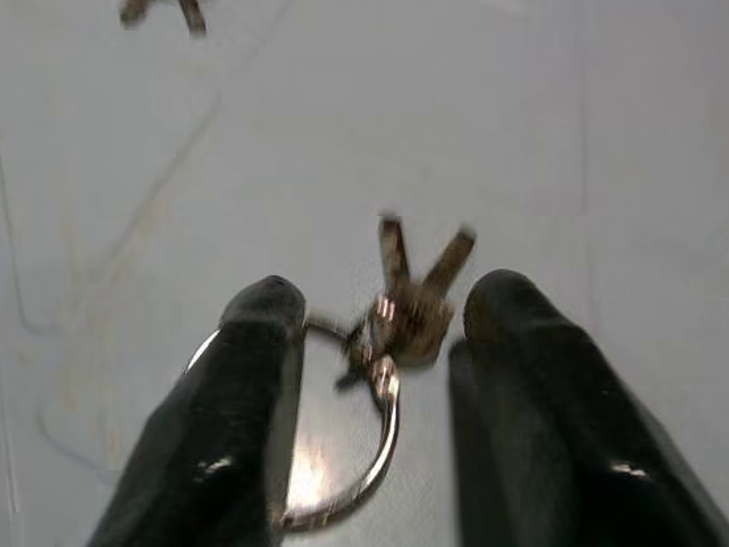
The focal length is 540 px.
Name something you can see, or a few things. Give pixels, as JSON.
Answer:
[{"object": "key ring", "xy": [359, 424]}]

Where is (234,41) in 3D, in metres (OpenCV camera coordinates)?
(-0.042, -0.074, 0.171)

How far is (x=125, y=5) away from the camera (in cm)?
17.5

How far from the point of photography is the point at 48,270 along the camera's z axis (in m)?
0.11

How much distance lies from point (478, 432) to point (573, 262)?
0.05 meters

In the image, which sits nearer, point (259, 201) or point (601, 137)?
point (259, 201)

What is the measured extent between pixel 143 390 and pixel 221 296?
0.081 ft

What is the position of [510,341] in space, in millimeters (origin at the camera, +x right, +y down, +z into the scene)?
(23, 11, 85)

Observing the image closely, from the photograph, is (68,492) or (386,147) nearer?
(68,492)

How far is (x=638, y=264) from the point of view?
13.5 centimetres

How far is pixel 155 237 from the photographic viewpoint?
12.1 centimetres

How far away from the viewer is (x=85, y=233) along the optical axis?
0.12 m

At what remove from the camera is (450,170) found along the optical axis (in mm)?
147

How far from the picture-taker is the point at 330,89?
0.16m

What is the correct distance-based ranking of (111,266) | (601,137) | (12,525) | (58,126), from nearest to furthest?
(12,525), (111,266), (58,126), (601,137)

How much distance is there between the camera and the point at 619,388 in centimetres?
6.6

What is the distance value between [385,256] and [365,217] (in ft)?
0.04

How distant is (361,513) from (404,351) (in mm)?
32
